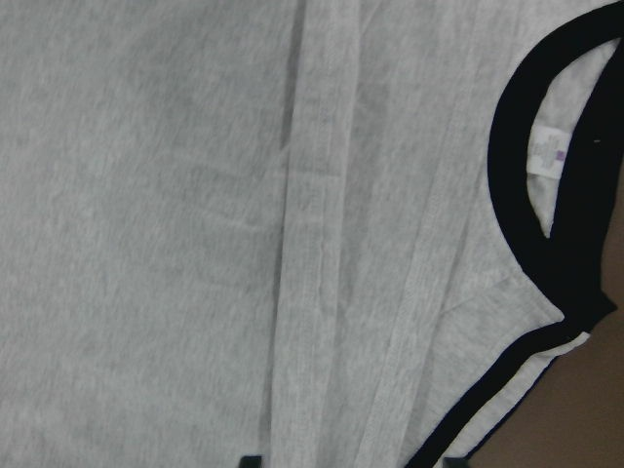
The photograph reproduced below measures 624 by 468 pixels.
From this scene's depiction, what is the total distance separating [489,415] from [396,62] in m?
0.20

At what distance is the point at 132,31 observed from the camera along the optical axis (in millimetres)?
246

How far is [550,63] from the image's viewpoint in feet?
0.78

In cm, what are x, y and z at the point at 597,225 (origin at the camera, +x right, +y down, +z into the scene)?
(15.1, -0.4, 23.9)

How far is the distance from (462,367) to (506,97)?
0.15 meters

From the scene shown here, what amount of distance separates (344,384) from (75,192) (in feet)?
0.60

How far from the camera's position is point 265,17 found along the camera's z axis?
24.3 cm

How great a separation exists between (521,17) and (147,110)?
0.675 ft

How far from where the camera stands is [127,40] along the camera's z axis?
246mm

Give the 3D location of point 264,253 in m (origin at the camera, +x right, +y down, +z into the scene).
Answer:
(-0.027, 0.011, 0.247)

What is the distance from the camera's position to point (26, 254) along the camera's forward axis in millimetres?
252

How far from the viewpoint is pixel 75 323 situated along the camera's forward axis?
25.2 cm

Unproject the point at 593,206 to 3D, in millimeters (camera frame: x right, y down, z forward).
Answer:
(149, -14, 239)

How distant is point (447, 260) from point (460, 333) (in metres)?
0.04

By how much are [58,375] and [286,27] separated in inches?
9.08

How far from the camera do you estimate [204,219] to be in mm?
247

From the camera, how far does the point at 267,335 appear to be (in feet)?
0.81

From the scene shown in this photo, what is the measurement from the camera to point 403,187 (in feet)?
0.80
